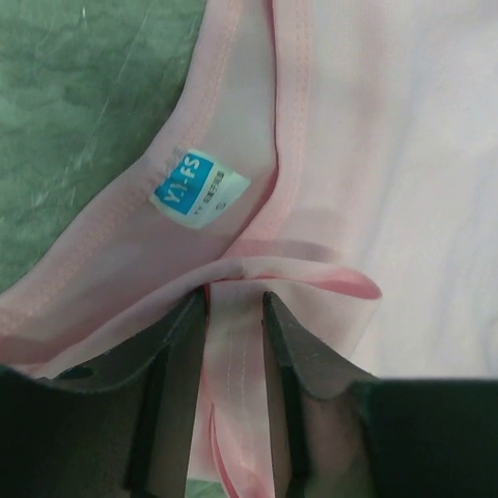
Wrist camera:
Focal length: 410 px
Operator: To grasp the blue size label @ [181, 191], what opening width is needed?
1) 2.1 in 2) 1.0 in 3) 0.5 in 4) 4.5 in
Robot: 3
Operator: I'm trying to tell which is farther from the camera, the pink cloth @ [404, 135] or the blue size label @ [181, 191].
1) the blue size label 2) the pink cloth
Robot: 2
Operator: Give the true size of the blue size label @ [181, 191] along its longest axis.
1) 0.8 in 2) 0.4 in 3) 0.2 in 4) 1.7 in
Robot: 1
